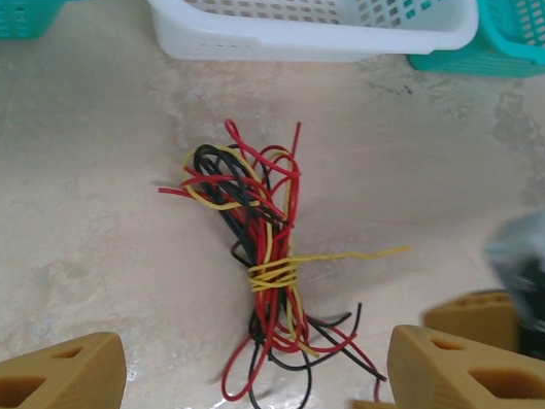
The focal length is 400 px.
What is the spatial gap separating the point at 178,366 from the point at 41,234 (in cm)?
12.6

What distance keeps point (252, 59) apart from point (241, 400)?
0.27 m

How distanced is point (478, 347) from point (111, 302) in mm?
234

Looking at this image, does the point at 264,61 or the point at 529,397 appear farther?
the point at 264,61

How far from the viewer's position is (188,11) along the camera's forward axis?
0.20 metres

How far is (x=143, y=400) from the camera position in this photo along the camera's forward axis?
10.18 inches

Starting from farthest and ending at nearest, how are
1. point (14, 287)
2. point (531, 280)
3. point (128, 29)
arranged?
point (128, 29) → point (14, 287) → point (531, 280)

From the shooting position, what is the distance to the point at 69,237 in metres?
0.25

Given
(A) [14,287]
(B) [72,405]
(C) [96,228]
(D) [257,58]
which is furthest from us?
(D) [257,58]

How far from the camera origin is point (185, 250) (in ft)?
0.94

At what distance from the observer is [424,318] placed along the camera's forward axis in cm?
29.3

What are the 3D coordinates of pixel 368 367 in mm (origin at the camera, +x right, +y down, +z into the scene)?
(79, 136, 340)

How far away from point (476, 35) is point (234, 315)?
297 mm

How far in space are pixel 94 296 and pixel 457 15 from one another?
1.106 feet

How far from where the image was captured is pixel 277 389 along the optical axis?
0.30 m

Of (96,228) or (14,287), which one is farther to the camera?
(96,228)

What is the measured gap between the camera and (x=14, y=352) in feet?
0.75

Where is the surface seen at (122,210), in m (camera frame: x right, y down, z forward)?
(-0.104, 0.004, 0.271)

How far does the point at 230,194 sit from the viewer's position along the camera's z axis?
0.29 meters

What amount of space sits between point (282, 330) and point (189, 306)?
0.07 meters

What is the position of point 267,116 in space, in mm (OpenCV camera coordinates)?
(-5, -74, 338)

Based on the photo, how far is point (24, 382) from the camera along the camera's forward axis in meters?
0.07

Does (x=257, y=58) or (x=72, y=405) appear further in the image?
(x=257, y=58)
